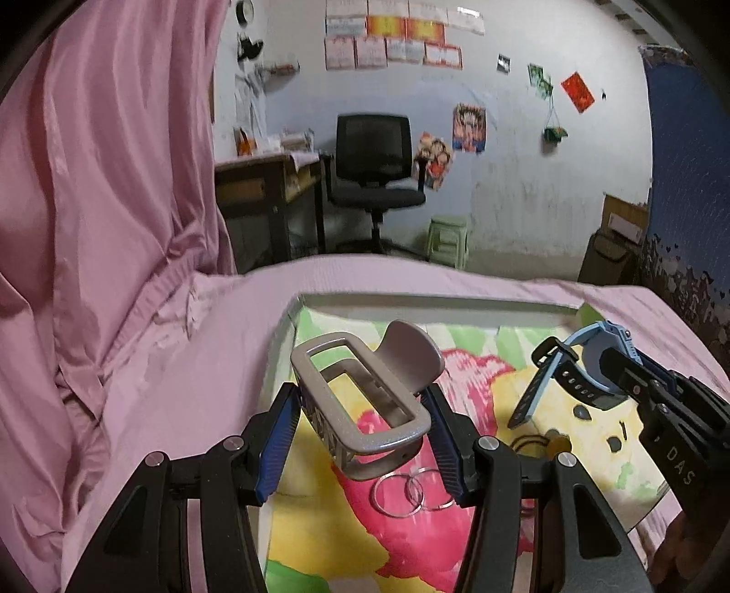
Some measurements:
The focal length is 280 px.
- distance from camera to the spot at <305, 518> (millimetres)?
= 116
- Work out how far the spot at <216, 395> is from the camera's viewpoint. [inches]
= 7.4
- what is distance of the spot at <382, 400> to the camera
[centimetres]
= 10.9
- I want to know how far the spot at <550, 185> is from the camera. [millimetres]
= 1685
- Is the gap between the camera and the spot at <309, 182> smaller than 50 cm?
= no
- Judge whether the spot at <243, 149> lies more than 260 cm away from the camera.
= no
